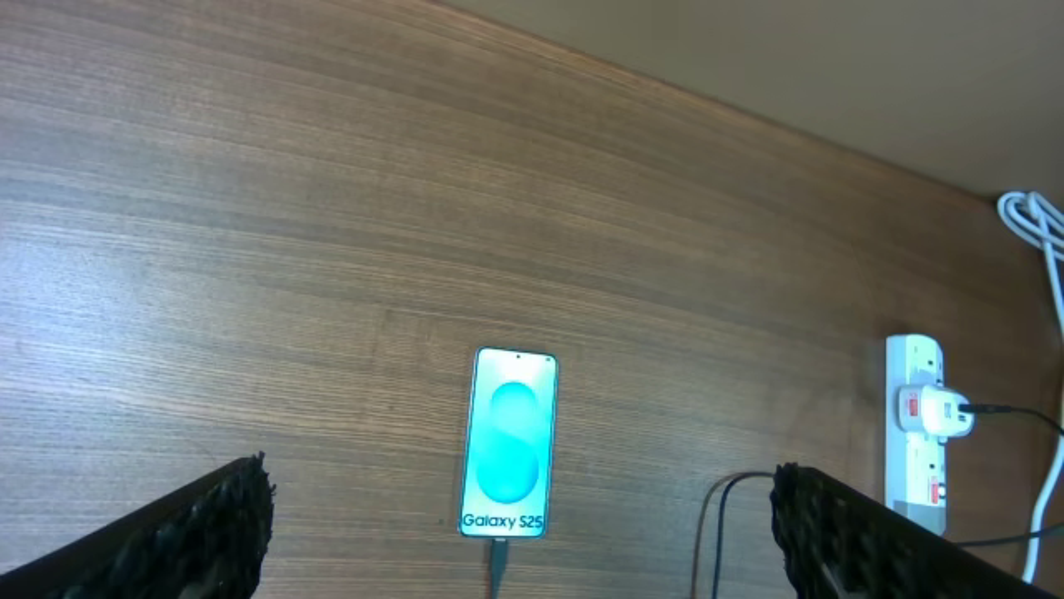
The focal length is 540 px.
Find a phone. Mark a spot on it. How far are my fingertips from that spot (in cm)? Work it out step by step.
Where the fingertips would meet: at (528, 491), depth ≈ 9.5 cm
Phone: at (516, 375), depth ≈ 44.1 cm
Ahead = object depth - fingertip depth = 44.1 - 9.5 = 34.6 cm
Right of the fingertips ≈ -1.3 cm
Down from the fingertips ≈ 2.7 cm
Distance = sqrt(ahead^2 + right^2 + down^2) = sqrt(34.6^2 + (-1.3)^2 + 2.7^2) = 34.7 cm
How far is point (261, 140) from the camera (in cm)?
41.8
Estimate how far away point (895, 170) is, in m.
0.646
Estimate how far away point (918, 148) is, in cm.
61.4
